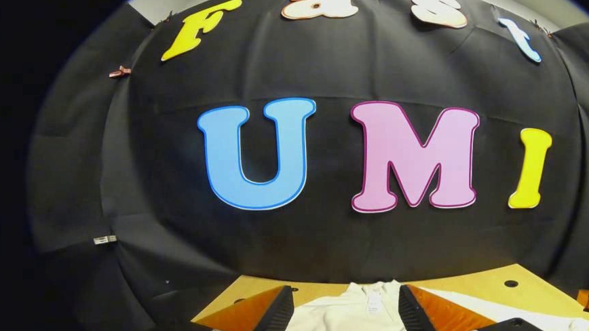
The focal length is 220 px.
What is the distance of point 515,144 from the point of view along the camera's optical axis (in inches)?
13.20

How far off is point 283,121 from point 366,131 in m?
0.182

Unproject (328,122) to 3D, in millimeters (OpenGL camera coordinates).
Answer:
(69, 106, -456)

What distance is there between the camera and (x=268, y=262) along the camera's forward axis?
0.601 meters

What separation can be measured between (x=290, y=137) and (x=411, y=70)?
33.9cm

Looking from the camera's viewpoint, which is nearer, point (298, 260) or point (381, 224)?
point (381, 224)

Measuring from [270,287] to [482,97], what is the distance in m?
0.889

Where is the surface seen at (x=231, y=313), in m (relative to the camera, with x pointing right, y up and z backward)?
(-0.043, -0.090, -0.092)

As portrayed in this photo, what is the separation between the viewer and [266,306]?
10.2 cm

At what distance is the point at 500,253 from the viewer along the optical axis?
375 mm

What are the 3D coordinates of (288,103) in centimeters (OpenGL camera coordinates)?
(-2.0, 15.9, -47.5)

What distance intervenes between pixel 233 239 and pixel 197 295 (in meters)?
0.358

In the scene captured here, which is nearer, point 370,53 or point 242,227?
point 370,53

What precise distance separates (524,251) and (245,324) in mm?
837

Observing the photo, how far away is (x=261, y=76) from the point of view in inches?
19.59

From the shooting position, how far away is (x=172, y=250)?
619mm

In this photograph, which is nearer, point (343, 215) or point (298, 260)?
point (343, 215)

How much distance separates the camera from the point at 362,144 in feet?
1.450

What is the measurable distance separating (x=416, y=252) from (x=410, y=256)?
0.021 meters

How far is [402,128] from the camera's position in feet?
1.363

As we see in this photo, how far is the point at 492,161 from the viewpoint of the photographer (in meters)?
0.359
